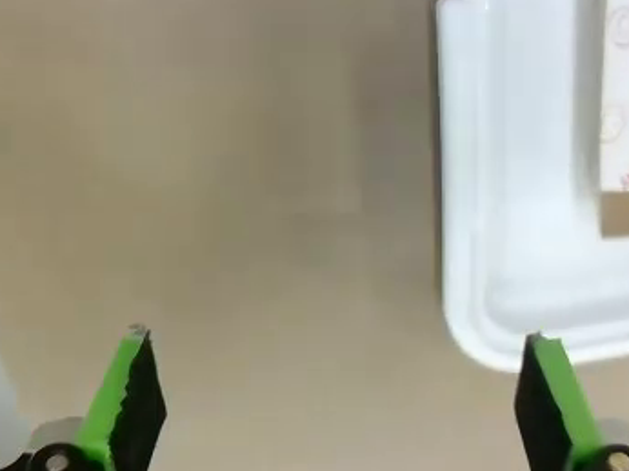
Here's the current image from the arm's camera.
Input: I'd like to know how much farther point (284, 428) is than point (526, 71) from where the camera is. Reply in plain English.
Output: Point (284, 428) is 9.6 cm farther back.
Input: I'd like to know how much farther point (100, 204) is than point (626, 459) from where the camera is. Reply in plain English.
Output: Point (100, 204) is 20.8 cm farther back.
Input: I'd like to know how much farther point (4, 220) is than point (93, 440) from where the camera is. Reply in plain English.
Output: Point (4, 220) is 20.1 cm farther back.
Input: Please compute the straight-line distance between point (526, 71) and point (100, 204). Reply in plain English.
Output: It comes to 20.4 cm.
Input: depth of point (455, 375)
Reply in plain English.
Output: I'd say 35.5 cm.
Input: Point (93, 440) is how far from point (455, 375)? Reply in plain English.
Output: ~28.0 cm
